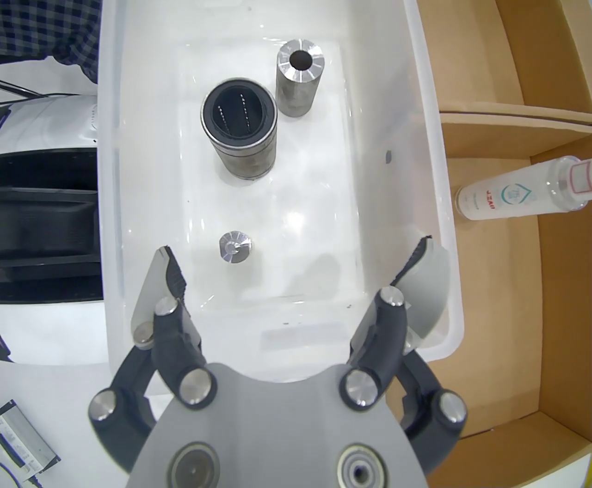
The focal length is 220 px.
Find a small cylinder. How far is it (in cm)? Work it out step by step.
Position in the image: (301, 60)
Endpoints: (276, 77), (320, 78)
Apparent span = √((320 - 276)² + (78 - 77)²) = 44 px
Actual span ≈ 3.5 cm
Distance = focal length · actual span / apparent span = 220 · 3.5 / 44 = 17.5 cm
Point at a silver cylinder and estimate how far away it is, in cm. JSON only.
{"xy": [239, 112], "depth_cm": 16.9}
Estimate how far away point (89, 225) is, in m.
0.49
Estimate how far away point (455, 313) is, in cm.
12.1
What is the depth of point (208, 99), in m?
0.14
